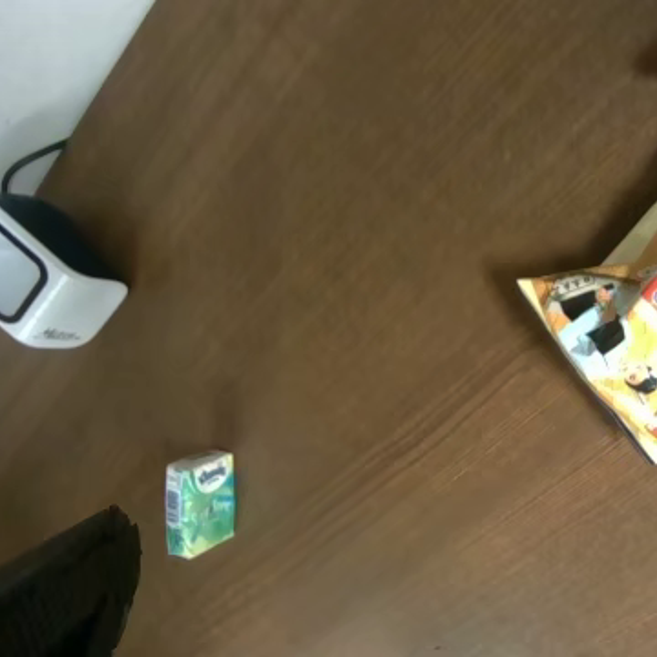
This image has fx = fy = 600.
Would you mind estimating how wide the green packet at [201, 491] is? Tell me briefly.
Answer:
Close to 57 mm.
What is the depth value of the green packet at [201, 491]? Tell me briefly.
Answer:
471 mm, roughly.
